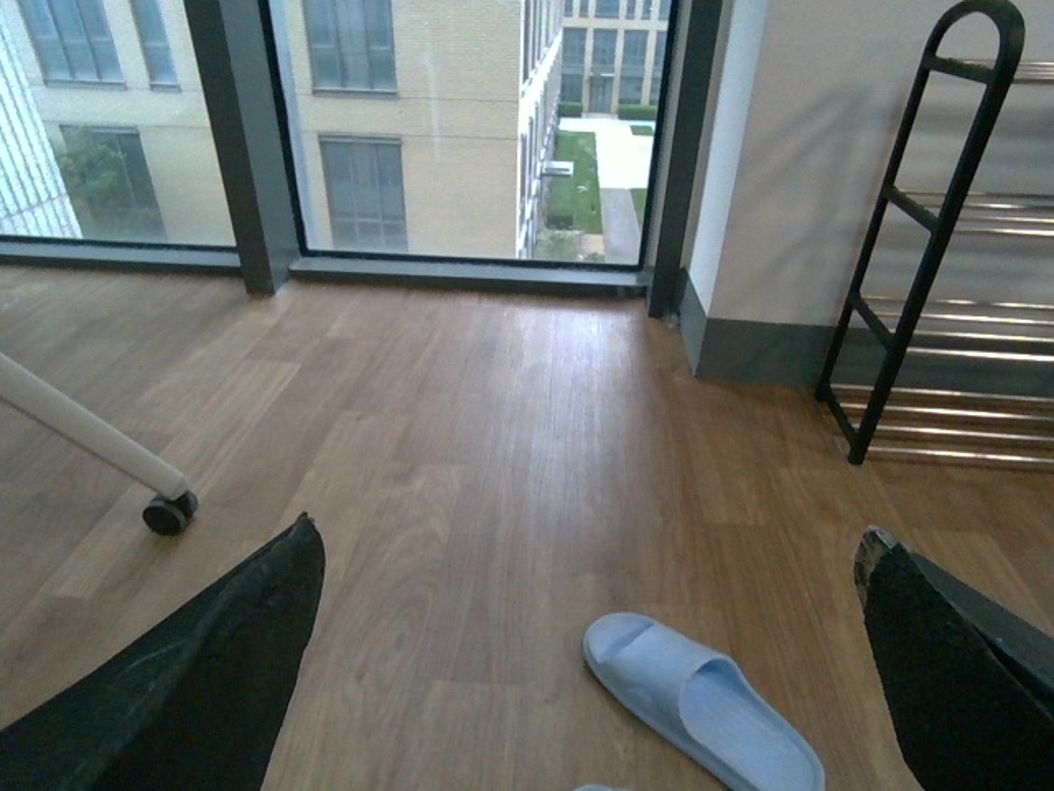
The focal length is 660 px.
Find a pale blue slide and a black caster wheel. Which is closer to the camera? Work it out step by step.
Pale blue slide: pixel (676, 683), depth ~ 58.8 cm
Black caster wheel: pixel (167, 518), depth ~ 80.8 cm
Depths: 58.8 < 80.8
Answer: pale blue slide
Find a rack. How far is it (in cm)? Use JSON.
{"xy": [967, 432], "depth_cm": 101.9}
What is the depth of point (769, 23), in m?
0.880
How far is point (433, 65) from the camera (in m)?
1.425
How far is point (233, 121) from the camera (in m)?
1.346
